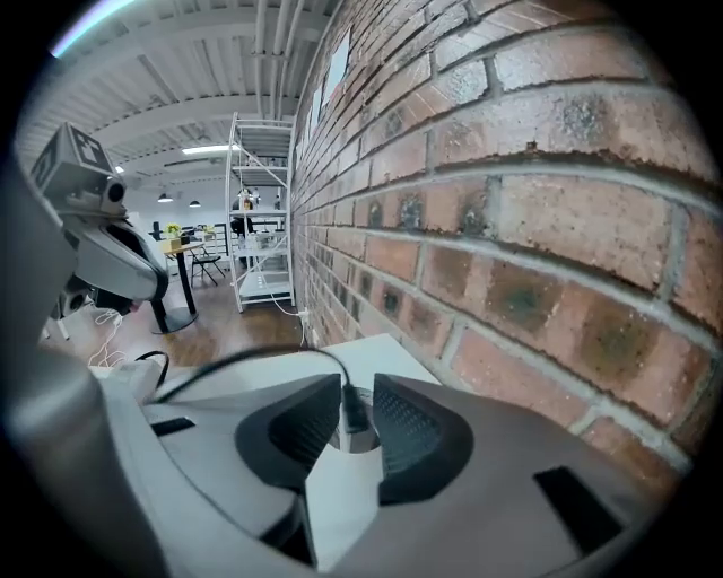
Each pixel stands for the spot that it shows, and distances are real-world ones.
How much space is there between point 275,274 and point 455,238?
2.385 m

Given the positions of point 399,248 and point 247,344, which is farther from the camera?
point 247,344

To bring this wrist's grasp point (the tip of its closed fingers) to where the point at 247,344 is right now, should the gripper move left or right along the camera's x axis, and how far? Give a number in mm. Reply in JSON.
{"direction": "left", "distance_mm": 864}

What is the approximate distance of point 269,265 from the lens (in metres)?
2.405

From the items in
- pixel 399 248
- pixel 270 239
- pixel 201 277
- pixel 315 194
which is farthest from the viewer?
pixel 201 277

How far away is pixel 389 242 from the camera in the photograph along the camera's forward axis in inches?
8.49

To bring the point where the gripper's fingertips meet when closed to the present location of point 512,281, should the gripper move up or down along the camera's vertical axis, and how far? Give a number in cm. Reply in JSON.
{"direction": "up", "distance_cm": 5.7}

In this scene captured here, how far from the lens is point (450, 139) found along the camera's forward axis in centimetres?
11.2

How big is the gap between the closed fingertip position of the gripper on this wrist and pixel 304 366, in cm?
8.0

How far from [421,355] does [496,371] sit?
0.084 meters

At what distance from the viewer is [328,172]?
1.421 ft

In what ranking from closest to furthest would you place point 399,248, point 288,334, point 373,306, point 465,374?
point 465,374 < point 399,248 < point 373,306 < point 288,334

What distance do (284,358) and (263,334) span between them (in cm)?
137.2

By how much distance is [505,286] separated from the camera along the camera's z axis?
97 mm

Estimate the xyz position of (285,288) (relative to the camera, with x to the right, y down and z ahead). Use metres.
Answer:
(-0.826, 0.003, 1.800)

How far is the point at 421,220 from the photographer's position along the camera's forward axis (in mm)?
162

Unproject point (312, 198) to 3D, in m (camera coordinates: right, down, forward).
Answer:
(-0.197, -0.377, 0.649)

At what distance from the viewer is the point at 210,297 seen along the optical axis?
177.1cm

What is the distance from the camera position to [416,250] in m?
0.174

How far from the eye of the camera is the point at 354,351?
19.1 centimetres

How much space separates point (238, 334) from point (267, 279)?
0.926m

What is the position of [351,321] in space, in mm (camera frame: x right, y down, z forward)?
(-16, 70, 355)

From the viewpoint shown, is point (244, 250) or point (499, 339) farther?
point (244, 250)

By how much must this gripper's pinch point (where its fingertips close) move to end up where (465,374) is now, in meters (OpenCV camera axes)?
(0.101, 0.023, 0.020)

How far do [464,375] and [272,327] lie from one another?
156.2 centimetres

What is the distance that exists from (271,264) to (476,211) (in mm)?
2739

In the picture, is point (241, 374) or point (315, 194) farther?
point (315, 194)
